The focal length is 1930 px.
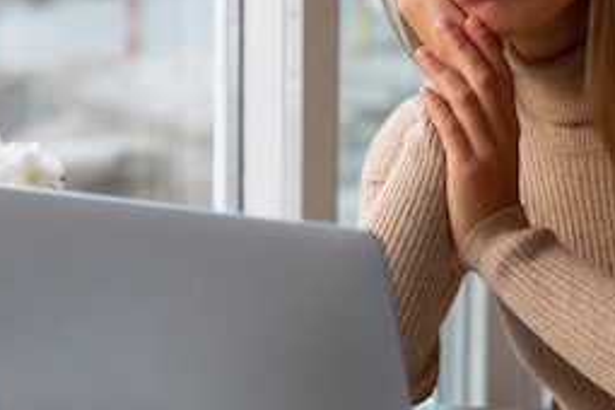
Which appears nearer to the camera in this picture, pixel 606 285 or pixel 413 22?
pixel 606 285

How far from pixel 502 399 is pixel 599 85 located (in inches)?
41.6

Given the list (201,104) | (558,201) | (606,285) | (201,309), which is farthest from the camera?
(201,104)

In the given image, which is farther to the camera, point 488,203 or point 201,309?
point 488,203

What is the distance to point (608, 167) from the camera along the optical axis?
1.62m

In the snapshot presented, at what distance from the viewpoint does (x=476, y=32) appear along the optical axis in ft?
5.17

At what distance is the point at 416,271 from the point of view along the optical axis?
1.56 meters

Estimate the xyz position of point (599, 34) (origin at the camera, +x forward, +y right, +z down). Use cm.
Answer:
(158, 24, -14)

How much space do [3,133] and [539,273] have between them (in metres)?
0.53

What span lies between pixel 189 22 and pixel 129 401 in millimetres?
898

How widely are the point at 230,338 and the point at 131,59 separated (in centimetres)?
88

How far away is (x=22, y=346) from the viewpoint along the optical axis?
44.4 inches

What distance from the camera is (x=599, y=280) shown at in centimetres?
141

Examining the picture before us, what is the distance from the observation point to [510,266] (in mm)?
1445

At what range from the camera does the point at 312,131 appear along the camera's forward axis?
74.6 inches

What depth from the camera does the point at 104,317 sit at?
107 centimetres

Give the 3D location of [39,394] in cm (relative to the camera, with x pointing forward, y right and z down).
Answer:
(114, -15, 11)

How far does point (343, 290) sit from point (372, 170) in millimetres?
780

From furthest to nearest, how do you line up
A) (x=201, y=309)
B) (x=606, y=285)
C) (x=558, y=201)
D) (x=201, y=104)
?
(x=201, y=104) > (x=558, y=201) > (x=606, y=285) > (x=201, y=309)

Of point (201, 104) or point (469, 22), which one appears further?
point (201, 104)

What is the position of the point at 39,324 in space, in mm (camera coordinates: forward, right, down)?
(1106, -150, 67)

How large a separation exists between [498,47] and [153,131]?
46 cm

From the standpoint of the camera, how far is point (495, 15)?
1568 mm
